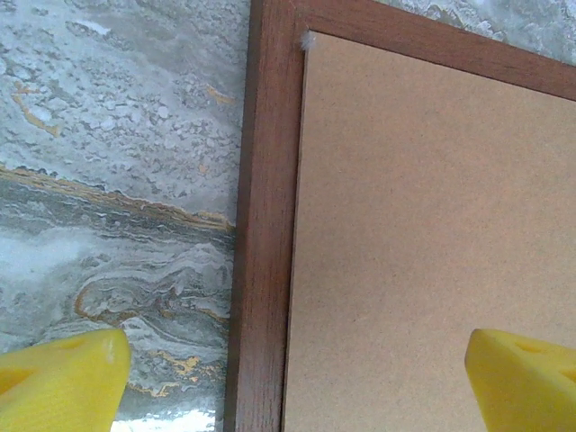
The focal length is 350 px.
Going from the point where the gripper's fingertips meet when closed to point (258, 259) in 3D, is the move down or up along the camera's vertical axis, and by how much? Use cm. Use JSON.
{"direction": "up", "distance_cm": 2.1}

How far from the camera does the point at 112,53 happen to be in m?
0.10

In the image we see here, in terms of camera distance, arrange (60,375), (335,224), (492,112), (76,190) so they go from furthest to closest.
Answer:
(492,112) → (335,224) → (76,190) → (60,375)

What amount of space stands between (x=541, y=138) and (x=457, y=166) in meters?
0.05

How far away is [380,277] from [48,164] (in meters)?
0.11

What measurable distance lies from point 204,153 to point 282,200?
0.096ft

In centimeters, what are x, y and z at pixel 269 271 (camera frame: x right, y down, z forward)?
(-0.8, 1.8, 11.7)

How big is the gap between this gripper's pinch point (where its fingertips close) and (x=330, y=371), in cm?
3.9

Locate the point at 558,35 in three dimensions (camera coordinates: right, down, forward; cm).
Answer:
(13.1, -8.9, 17.3)

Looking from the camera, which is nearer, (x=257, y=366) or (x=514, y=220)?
(x=257, y=366)

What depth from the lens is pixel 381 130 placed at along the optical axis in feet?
0.42

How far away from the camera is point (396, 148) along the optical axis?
130 millimetres

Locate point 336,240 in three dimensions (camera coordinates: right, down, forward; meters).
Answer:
(0.015, 0.008, 0.123)

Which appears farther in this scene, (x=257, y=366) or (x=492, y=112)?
(x=492, y=112)

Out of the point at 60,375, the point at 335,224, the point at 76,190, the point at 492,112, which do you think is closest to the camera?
the point at 60,375

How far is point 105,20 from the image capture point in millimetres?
102

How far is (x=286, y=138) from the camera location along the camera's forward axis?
0.12m

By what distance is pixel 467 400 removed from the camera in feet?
0.49

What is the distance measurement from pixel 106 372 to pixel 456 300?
0.13 meters

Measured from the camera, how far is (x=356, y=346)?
12.8cm

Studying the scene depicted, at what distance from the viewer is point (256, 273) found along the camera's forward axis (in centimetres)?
11.6

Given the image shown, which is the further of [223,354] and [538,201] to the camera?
[538,201]

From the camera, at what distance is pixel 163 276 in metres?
0.11

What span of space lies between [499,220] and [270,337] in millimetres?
110

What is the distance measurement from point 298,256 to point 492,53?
4.60 inches

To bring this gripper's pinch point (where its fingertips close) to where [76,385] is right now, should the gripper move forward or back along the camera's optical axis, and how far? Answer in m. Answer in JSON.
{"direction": "back", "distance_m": 0.020}

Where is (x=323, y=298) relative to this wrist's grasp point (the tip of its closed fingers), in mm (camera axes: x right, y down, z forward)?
(9, -7, 30)
